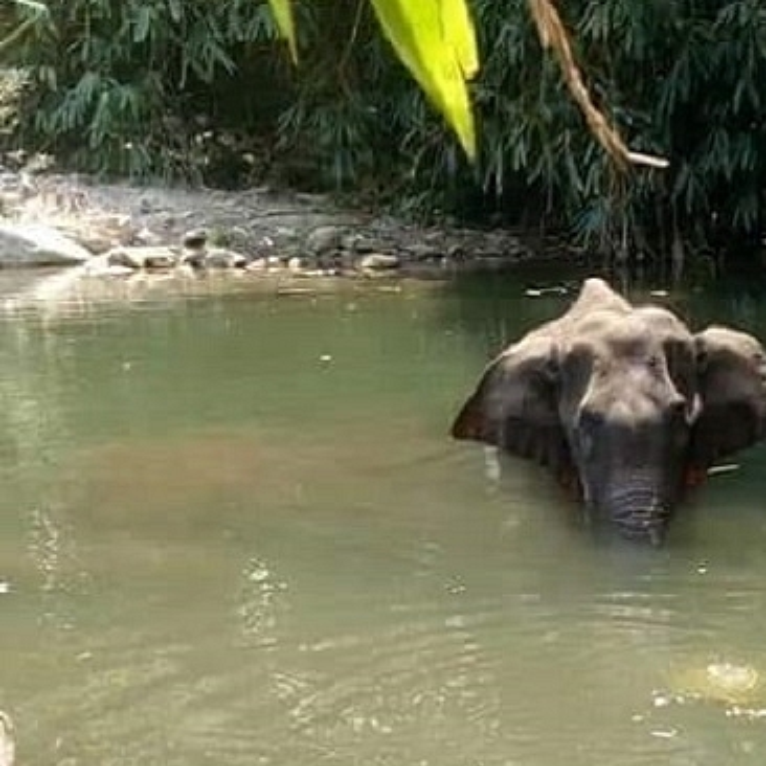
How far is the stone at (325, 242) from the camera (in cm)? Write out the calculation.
Edge pixels: (306, 240), (346, 234)
Physical size ~ 24.7 cm
Size in the image = sqrt((346 - 306)**2 + (240 - 234)**2) = 40 px
Focal length ~ 2240 px
Distance from the camera = focal length * physical size / size in the image = 2240 * 24.7 / 40 = 1383.2 cm
